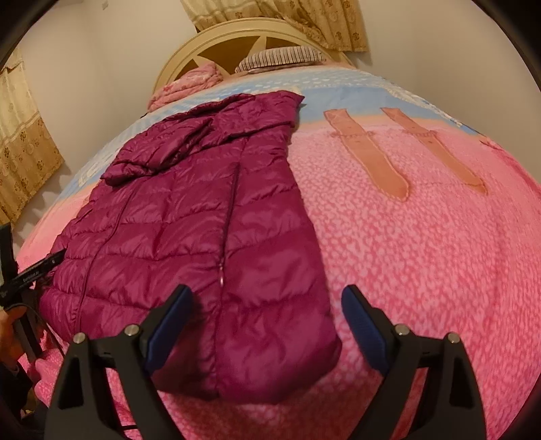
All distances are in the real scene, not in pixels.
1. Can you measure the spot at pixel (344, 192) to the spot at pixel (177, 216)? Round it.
6 inches
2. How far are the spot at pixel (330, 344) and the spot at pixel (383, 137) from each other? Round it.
10 inches
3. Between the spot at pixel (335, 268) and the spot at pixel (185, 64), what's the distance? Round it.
81 inches
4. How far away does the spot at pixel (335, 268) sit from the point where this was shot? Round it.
5 inches
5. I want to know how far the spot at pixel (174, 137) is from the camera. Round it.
11 inches
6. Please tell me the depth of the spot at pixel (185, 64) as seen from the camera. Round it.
51 inches
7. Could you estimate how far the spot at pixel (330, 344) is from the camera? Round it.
3 inches
